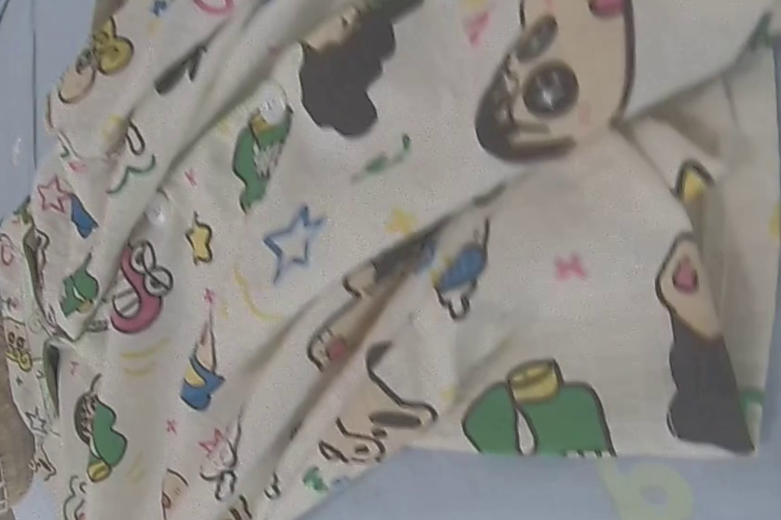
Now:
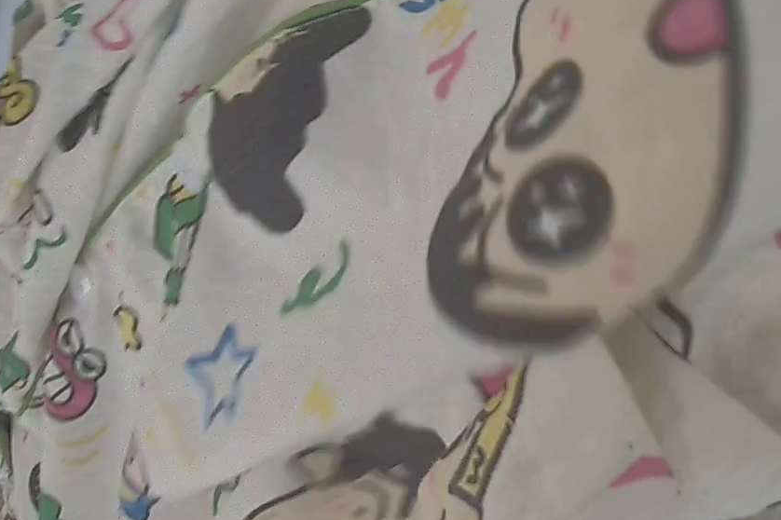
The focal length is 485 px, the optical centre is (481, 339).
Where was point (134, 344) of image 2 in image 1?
[205, 256]
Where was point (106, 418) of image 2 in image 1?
[168, 331]
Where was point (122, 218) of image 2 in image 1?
[204, 150]
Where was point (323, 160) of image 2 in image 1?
[394, 83]
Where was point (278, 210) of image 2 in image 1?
[354, 122]
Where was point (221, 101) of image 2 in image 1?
[310, 49]
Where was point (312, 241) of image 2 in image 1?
[378, 140]
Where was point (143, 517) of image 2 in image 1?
[202, 404]
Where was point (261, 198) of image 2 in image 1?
[340, 116]
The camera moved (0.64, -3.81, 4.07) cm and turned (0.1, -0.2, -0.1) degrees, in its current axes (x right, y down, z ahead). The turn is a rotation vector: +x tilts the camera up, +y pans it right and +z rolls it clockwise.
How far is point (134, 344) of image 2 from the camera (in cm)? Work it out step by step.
In image 1: (205, 256)
Lens distortion: too large to triangulate
Estimated depth ≈ 15.4 cm
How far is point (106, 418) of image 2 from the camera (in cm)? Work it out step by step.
In image 1: (168, 331)
Lens distortion: too large to triangulate
Estimated depth ≈ 17.0 cm
